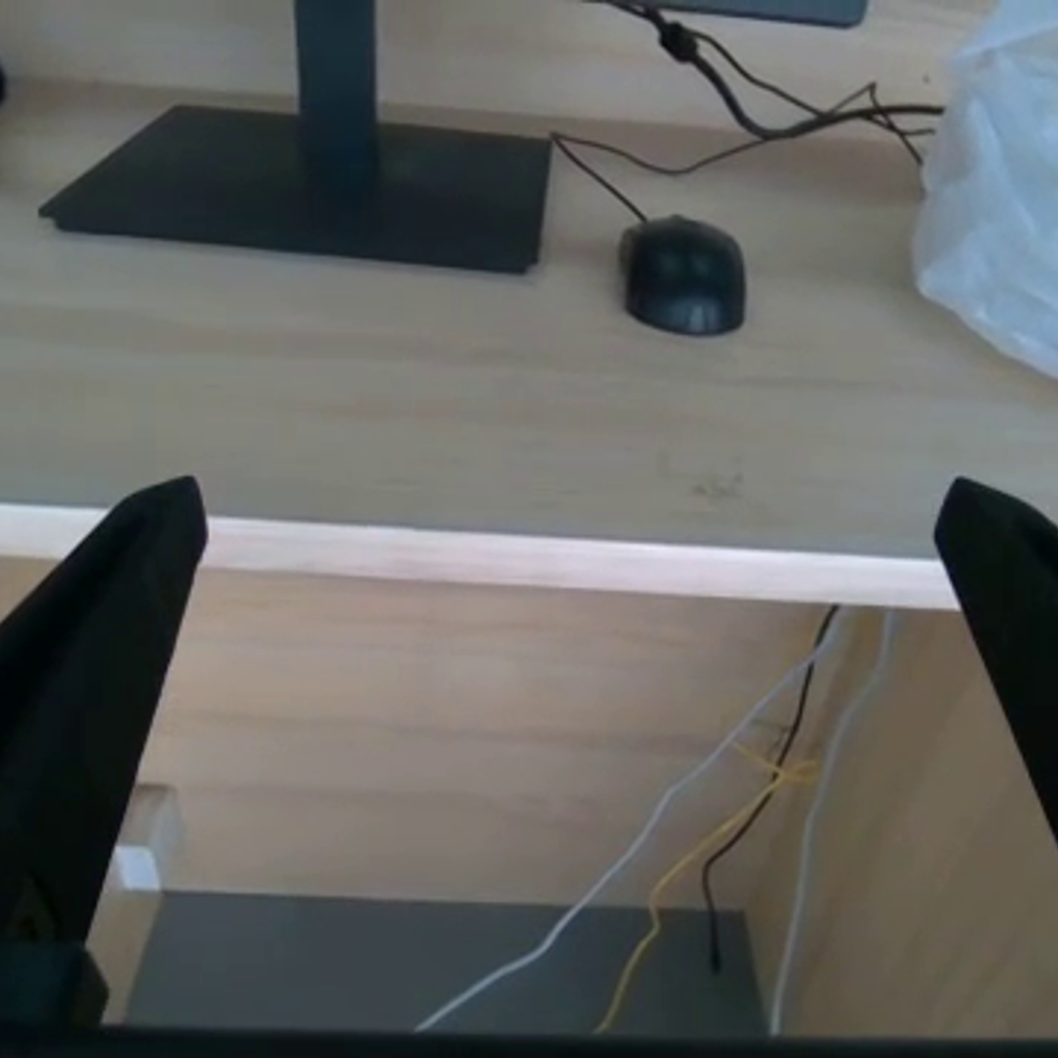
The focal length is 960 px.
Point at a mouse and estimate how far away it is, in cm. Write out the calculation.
Position in the image: (680, 254)
Edges: (624, 277), (745, 277)
Span in the image = 745 - 624 = 121 px
Physical span ≈ 4.8 cm
Distance from the camera = focal length · physical span / span in the image = 960 · 4.8 / 121 = 38.1 cm
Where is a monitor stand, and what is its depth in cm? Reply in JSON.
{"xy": [315, 180], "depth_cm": 46.4}
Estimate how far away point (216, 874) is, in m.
1.146
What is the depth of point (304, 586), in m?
0.852
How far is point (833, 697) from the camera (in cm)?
89.5
